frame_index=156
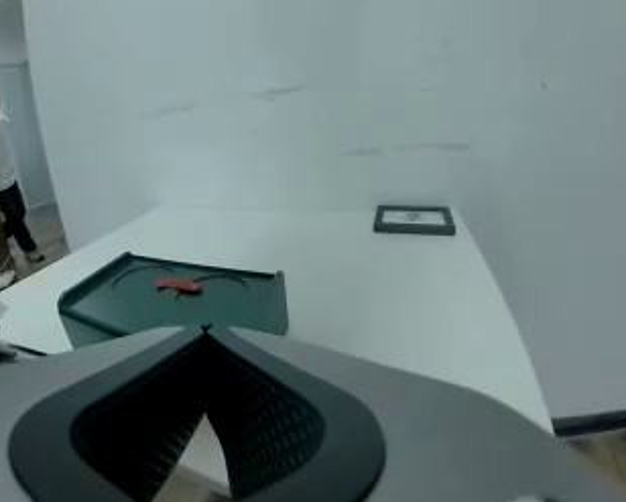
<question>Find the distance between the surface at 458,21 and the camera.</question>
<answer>497 millimetres</answer>
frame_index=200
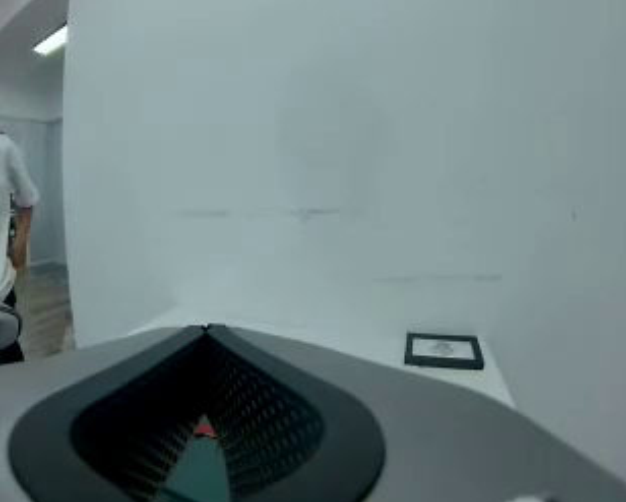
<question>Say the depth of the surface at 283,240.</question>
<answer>729 millimetres</answer>
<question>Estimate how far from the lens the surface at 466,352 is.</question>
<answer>615 millimetres</answer>
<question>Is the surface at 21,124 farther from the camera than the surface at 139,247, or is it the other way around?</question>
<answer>The surface at 21,124</answer>
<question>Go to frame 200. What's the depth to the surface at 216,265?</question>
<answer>786 millimetres</answer>
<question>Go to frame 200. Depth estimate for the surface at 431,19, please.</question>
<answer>550 millimetres</answer>
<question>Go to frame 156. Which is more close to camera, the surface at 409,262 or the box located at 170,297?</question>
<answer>The box located at 170,297</answer>
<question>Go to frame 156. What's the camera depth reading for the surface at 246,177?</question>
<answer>727 millimetres</answer>
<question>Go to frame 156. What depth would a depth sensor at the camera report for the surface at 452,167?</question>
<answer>634 millimetres</answer>
